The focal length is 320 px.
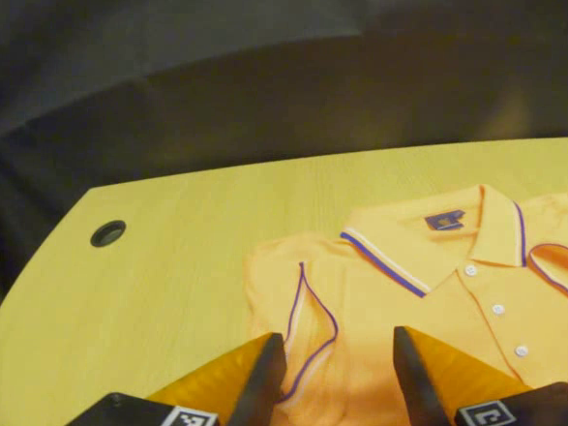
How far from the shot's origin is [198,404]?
3.42 inches

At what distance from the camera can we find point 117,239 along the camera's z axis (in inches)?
14.05

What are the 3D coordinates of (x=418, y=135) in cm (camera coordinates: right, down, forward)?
(19.5, -13.0, 40.4)

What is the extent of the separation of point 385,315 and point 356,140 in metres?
0.301

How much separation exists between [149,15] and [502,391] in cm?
54.8

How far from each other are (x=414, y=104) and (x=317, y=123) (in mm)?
142

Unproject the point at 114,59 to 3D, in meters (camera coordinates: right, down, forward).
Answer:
(-0.280, -0.261, 0.370)

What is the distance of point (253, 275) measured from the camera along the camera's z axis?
0.262 meters

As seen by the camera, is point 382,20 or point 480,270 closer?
point 480,270

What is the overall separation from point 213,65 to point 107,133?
0.778ft

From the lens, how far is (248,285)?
0.838 feet

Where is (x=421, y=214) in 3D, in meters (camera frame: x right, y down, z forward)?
(0.135, 0.003, 0.282)

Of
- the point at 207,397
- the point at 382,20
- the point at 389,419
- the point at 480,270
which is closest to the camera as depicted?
the point at 207,397

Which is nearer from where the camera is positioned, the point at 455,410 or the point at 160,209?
the point at 455,410

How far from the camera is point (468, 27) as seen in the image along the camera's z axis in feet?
0.931

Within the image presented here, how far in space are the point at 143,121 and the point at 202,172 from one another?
0.140m

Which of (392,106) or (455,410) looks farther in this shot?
(392,106)

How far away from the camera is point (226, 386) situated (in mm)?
100

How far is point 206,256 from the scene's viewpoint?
0.996 ft

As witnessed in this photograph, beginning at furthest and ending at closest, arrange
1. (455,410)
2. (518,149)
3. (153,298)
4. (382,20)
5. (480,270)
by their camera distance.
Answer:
(518,149), (382,20), (153,298), (480,270), (455,410)

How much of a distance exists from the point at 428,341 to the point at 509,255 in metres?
0.155

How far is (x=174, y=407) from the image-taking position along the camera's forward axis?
0.270 ft

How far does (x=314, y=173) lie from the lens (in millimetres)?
398
